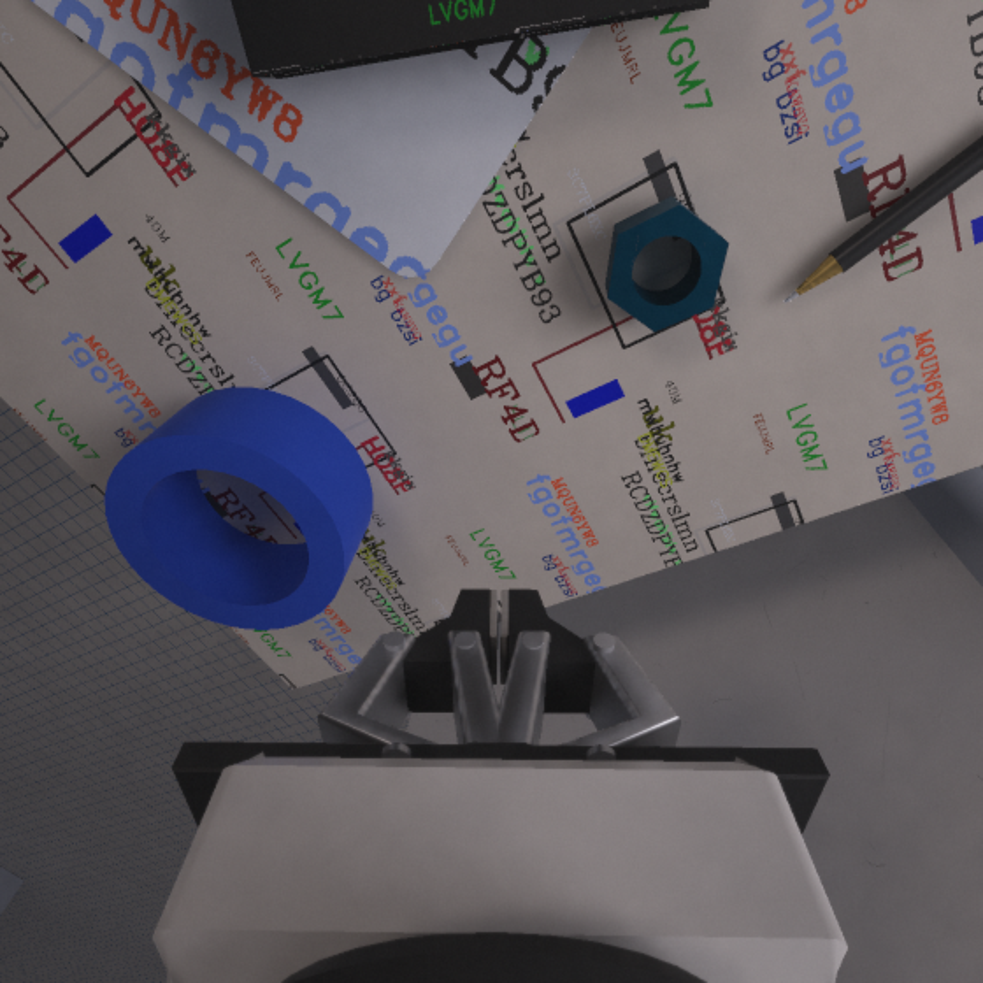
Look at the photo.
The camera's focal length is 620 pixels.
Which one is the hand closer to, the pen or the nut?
the nut
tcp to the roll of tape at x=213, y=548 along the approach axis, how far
about 13.7cm
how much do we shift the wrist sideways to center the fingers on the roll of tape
left: 14.6cm
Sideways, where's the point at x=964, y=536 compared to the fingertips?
right: 29.7cm
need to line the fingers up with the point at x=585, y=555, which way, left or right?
right
